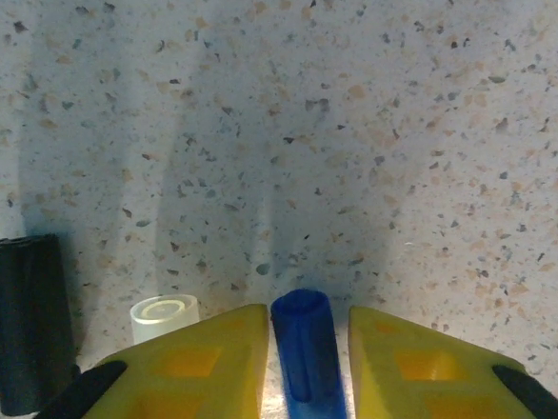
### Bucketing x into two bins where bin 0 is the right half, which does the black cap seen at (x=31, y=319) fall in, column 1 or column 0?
column 1

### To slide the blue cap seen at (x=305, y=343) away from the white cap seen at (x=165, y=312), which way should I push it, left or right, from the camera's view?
right

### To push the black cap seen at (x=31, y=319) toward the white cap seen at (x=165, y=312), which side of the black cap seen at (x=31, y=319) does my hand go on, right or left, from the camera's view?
left

